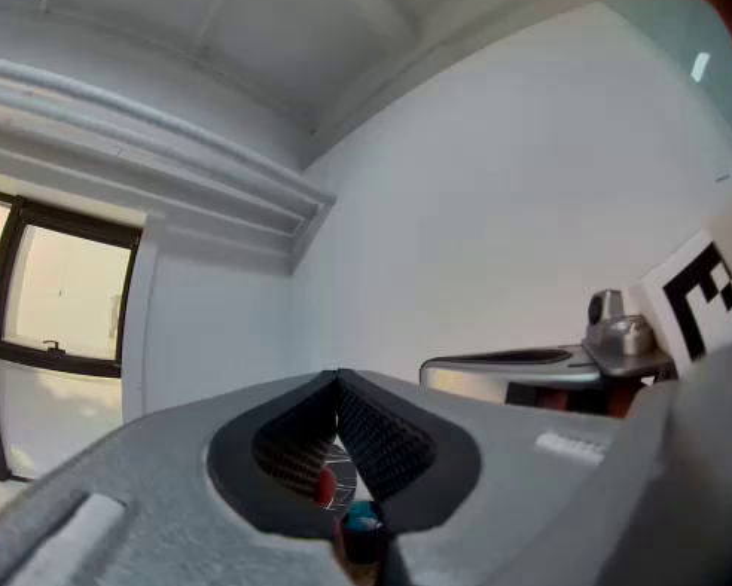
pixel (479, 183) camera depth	0.8 meters
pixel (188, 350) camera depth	1.1 meters
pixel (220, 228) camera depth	1.3 meters
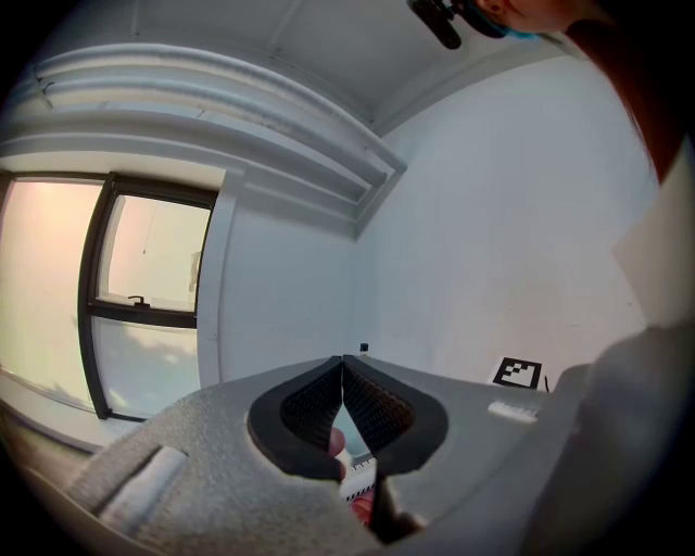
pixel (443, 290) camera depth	0.8 meters
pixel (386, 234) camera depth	1.1 meters
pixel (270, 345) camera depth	0.9 meters
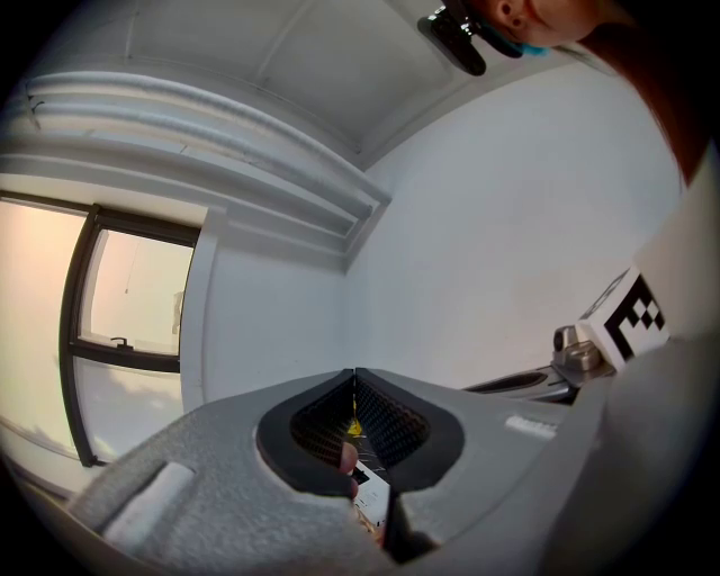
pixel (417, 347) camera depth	0.8 meters
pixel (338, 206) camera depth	1.2 meters
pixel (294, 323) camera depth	1.0 meters
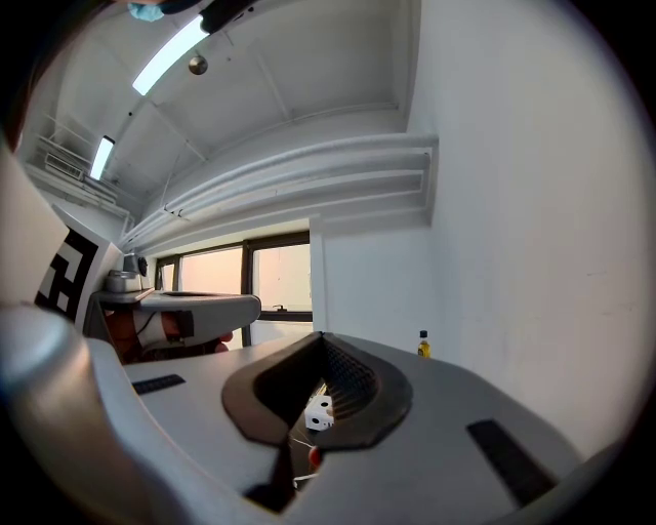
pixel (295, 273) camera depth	1.7 meters
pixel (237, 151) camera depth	1.8 meters
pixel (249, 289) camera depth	1.8 meters
